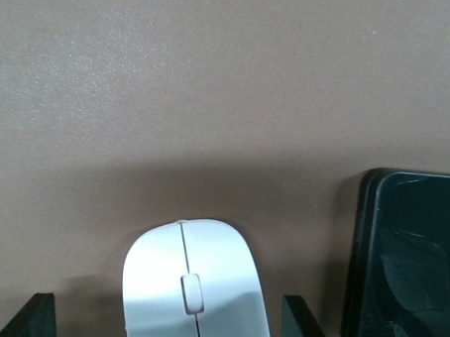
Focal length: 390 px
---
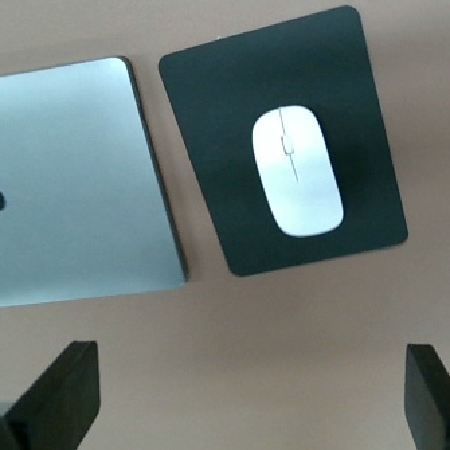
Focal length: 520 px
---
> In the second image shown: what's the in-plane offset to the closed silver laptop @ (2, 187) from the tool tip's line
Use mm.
236 millimeters left and 13 millimeters up to line up with the closed silver laptop @ (2, 187).
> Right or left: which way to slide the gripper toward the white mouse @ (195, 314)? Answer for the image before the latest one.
Hmm, right.
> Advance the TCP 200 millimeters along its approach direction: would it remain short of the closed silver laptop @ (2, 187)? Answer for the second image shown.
Yep
